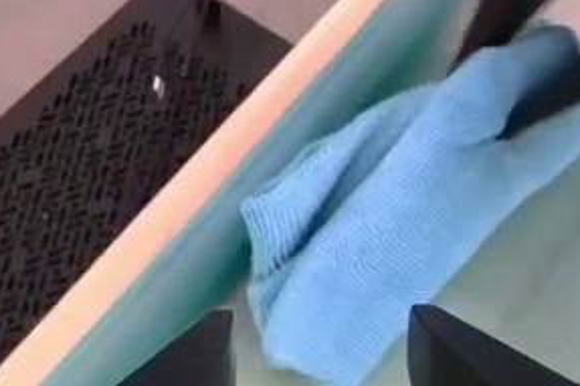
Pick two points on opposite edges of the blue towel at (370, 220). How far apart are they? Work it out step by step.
True span ≈ 15.0 cm
Endpoints: (261, 335), (554, 28)
Span in pixels = √((554 - 261)² + (335 - 28)²) = 424 px
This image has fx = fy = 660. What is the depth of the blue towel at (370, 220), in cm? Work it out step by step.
Depth = focal length · true span / span in pixels = 660 · 15.0 / 424 = 23.3 cm
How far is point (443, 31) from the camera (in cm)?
28.4
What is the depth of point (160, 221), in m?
0.201
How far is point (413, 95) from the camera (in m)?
0.237
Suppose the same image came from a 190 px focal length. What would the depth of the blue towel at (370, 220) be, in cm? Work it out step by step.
Depth = focal length · true span / span in pixels = 190 · 15.0 / 424 = 6.7 cm
